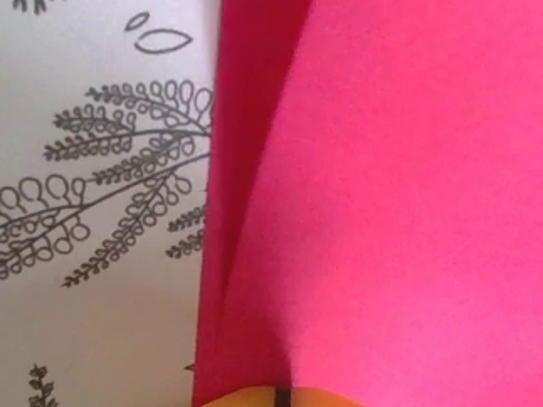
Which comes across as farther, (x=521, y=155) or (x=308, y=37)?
(x=521, y=155)

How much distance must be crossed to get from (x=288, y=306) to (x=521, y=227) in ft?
0.134

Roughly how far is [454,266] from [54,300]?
57 mm

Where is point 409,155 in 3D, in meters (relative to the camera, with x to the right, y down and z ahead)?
(0.018, -0.006, 0.086)

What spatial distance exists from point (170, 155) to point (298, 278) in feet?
0.078

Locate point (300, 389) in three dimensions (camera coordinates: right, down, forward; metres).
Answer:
(0.004, 0.025, 0.089)

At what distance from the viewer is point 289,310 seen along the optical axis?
0.285 feet

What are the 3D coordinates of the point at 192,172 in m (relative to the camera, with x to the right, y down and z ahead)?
(-0.009, -0.004, 0.077)

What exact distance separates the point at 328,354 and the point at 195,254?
0.085 ft

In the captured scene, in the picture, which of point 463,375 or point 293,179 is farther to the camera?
point 463,375

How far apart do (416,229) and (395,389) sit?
1.10 inches

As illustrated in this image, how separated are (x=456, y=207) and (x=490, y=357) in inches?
1.28

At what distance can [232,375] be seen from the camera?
0.290ft

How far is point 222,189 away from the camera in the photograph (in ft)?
0.259

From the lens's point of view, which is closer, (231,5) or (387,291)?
(231,5)

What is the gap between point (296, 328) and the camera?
8.9 centimetres

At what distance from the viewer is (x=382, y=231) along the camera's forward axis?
89 mm

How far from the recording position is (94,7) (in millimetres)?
65

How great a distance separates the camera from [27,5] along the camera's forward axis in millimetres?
62

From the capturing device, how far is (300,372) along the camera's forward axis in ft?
0.302

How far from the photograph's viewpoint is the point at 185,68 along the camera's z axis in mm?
72
